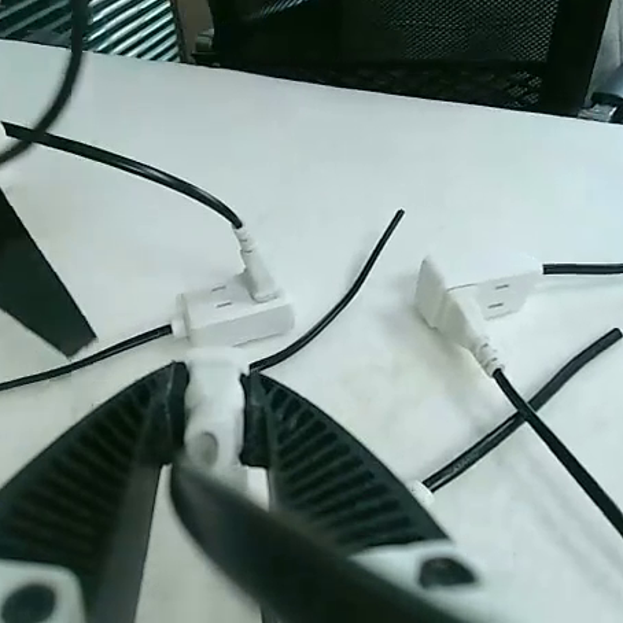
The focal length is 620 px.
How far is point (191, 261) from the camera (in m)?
0.33
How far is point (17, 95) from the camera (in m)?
0.48
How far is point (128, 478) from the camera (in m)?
0.10
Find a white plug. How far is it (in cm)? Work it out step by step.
Position in the image: (464, 290)
Edge pixels: (419, 276), (504, 314)
Apparent size = √((504 - 419)² + (314 - 276)²) = 93 px
True size ≈ 4.3 cm
Depth = focal length × true size / apparent size = 620 × 4.3 / 93 = 28.7 cm
